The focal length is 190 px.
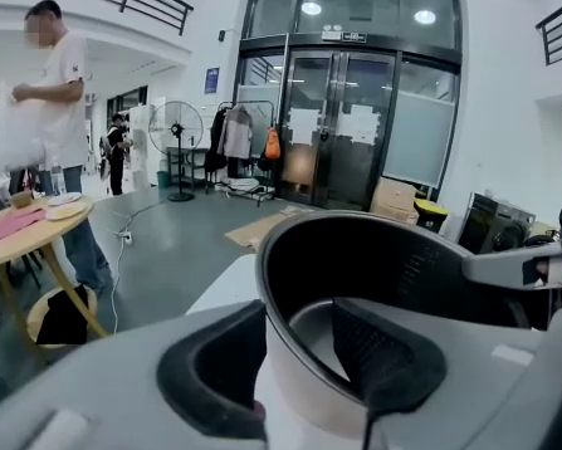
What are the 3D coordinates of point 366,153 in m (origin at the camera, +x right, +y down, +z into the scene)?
(1.220, -1.012, 2.432)

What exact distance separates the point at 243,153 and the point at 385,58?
255.4 cm

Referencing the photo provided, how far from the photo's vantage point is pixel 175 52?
233.5 cm

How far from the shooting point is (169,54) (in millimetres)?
2269

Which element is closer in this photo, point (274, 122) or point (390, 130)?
point (390, 130)

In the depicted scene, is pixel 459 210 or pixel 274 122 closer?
pixel 459 210

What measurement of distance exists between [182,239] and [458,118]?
11.746 feet

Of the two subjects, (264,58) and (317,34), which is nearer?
(317,34)

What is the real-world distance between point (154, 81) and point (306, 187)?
4111 millimetres

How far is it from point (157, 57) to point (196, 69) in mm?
726

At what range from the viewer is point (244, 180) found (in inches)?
122.64

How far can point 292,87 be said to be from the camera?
2.475 meters

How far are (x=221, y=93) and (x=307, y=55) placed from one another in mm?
1485

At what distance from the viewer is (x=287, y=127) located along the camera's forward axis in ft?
9.026

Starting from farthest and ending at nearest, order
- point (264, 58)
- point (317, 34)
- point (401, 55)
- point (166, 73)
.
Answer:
point (166, 73)
point (264, 58)
point (317, 34)
point (401, 55)

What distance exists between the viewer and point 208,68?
2549 mm

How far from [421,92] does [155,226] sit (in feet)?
12.352

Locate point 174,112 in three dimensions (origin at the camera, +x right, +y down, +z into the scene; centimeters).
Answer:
(-185.8, -187.2, 270.1)

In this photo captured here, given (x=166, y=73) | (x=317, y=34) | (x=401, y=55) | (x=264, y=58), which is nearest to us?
(x=401, y=55)

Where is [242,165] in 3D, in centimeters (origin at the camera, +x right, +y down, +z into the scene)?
(-74.6, -111.8, 344.4)

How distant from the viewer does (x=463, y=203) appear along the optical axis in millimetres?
1849

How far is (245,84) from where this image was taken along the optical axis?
9.130ft

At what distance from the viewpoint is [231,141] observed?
2.663m
